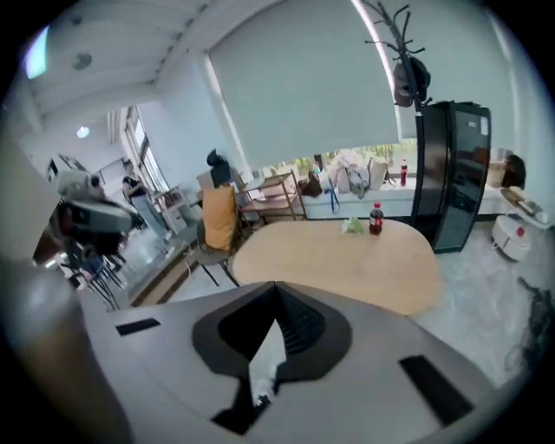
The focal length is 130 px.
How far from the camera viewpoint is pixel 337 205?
4.121 feet

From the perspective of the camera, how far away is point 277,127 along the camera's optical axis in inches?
49.23

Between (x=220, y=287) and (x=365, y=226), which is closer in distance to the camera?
(x=365, y=226)

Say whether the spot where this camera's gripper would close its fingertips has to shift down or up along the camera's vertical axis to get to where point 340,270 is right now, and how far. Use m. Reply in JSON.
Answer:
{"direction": "down", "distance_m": 0.154}

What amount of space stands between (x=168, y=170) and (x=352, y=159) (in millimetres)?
3389

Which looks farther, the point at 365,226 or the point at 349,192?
the point at 349,192

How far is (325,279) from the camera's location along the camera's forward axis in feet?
1.529

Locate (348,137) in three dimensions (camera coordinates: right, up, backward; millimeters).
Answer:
(663, 768, -1031)

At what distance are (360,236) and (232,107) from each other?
188.6 cm

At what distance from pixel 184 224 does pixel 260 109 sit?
230.3cm

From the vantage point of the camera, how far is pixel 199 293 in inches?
45.42

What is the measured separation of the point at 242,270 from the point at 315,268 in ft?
1.219

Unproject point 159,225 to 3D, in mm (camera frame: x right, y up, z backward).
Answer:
(-2311, -124, -2051)

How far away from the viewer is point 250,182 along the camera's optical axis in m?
1.348

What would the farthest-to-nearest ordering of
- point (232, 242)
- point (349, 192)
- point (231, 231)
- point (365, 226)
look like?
point (349, 192) > point (231, 231) > point (232, 242) > point (365, 226)

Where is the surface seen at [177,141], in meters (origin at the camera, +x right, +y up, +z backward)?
(-1.710, 1.311, -1.707)

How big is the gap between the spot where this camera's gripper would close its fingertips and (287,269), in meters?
0.500

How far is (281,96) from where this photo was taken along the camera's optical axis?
3.394 ft

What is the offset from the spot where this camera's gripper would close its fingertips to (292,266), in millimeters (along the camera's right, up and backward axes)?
(74, -166, -467)

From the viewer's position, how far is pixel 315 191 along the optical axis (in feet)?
4.153

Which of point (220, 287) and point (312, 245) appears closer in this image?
point (312, 245)

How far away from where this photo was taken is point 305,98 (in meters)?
0.968

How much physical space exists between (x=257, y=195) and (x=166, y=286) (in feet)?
5.412

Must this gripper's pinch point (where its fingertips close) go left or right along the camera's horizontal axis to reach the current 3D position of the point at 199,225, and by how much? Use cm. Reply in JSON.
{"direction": "left", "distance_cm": 74.3}

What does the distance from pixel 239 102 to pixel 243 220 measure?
4.821 ft

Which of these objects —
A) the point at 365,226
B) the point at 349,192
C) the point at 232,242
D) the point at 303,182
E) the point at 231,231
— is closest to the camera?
the point at 365,226

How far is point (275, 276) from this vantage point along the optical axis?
55.8 centimetres
